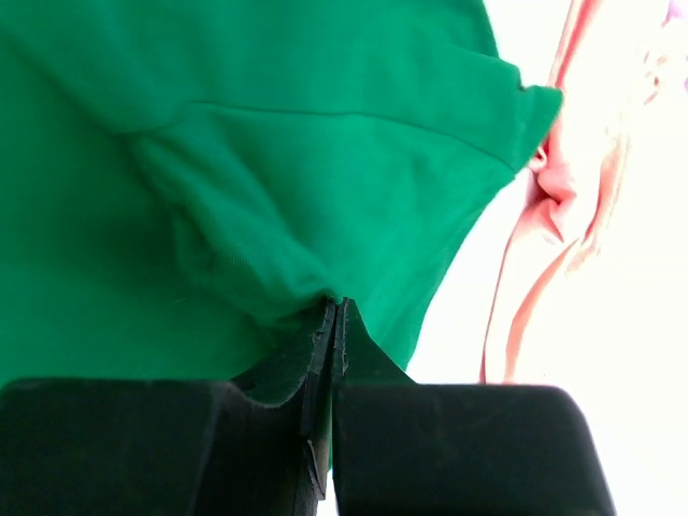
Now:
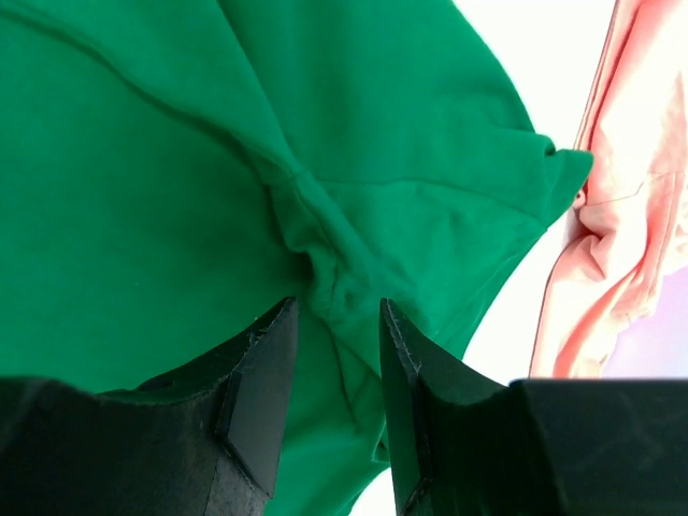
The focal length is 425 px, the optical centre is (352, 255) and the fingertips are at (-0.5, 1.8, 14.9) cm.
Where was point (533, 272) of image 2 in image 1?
[494, 238]
